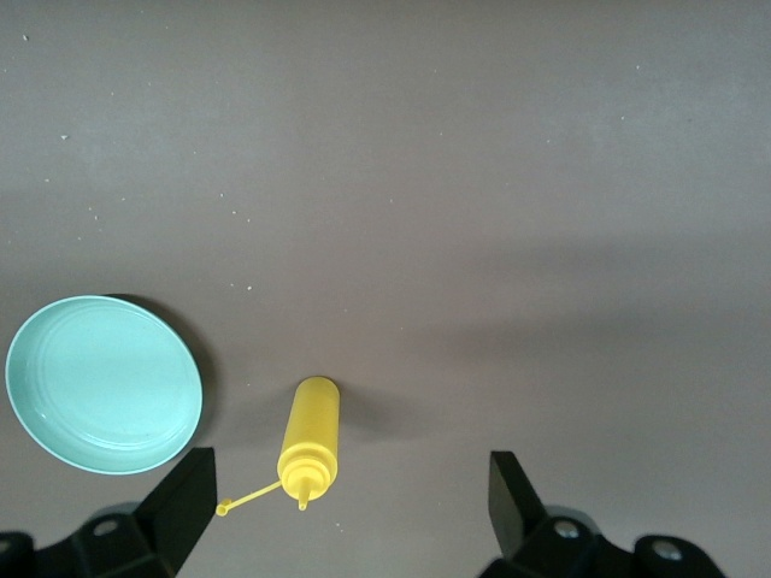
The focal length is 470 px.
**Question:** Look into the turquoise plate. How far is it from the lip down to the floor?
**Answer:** 0.8 in

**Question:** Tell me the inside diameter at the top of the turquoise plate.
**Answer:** 7.4 in

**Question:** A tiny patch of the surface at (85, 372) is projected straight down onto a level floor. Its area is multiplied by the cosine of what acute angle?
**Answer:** 2°

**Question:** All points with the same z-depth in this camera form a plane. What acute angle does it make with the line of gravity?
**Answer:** 77°

